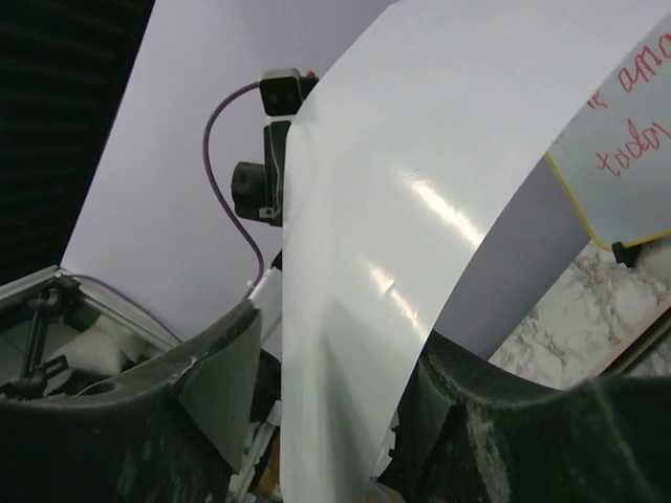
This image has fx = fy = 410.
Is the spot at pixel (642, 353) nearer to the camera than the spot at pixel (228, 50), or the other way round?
the spot at pixel (642, 353)
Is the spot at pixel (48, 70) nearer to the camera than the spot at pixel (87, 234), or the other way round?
the spot at pixel (87, 234)
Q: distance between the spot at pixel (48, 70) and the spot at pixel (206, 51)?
2.333 metres
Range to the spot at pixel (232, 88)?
0.803 metres
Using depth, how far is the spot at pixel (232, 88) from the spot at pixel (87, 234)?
0.503 metres
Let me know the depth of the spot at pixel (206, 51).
0.792 metres
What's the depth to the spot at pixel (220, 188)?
0.865 metres
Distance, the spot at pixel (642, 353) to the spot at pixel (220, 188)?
0.767 metres
